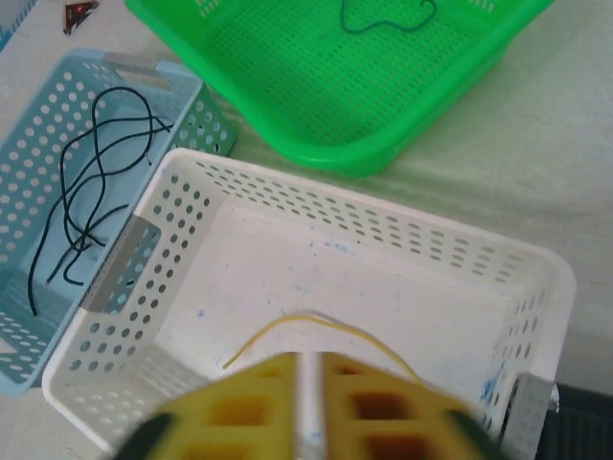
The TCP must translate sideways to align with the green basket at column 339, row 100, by 3.4 centimetres to the right.
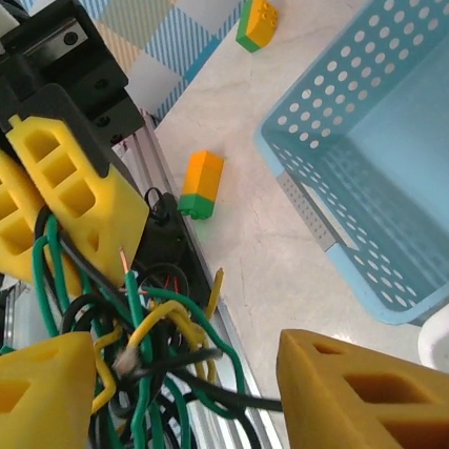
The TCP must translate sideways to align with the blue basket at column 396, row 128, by 18.4 centimetres to the right.
